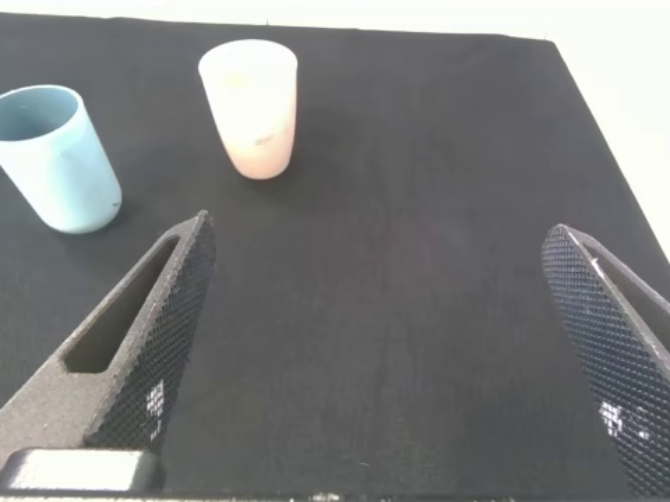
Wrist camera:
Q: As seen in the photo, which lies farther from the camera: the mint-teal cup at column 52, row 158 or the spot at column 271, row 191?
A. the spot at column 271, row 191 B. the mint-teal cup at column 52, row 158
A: A. the spot at column 271, row 191
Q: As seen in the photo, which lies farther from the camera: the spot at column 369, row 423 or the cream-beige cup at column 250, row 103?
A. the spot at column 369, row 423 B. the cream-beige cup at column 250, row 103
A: B. the cream-beige cup at column 250, row 103
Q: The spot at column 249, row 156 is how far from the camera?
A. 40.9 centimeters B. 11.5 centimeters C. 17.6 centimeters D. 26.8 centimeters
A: A. 40.9 centimeters
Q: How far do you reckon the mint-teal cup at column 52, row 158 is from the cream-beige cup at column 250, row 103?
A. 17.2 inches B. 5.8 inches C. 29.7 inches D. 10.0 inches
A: B. 5.8 inches
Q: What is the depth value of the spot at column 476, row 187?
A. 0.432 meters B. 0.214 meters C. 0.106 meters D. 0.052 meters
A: A. 0.432 meters
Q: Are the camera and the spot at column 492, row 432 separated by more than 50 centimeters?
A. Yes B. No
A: B. No
